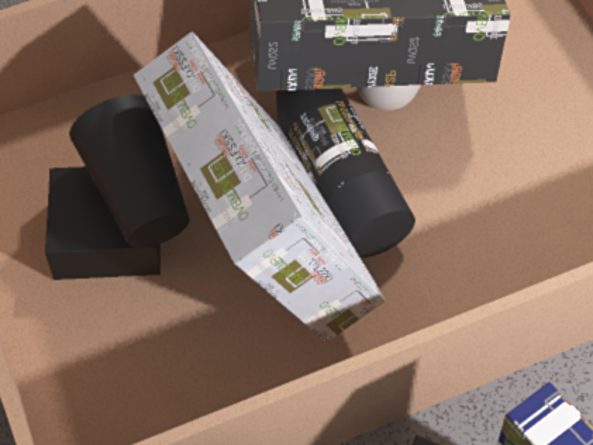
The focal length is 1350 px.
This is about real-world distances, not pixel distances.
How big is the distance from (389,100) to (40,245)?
313 millimetres

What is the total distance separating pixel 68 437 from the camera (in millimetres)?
1007

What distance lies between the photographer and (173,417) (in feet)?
3.33

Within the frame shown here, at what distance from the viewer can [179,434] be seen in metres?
0.88

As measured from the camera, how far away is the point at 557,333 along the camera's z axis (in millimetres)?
1007

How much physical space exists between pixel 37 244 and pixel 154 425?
18.9 centimetres

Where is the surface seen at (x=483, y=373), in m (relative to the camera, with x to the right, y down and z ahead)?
(0.140, 0.113, 1.013)

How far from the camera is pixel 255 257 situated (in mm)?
899

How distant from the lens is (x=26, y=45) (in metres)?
1.11

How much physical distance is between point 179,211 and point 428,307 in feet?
0.70

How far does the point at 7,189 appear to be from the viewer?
1.12m

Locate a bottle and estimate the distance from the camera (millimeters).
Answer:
(345, 168), 1061 millimeters

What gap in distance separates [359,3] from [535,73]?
0.682 feet

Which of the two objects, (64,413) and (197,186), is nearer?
(197,186)

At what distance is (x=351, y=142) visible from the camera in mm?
1073

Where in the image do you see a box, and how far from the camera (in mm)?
[257,190], 913 mm

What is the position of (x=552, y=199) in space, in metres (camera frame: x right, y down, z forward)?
(0.211, -0.019, 1.114)
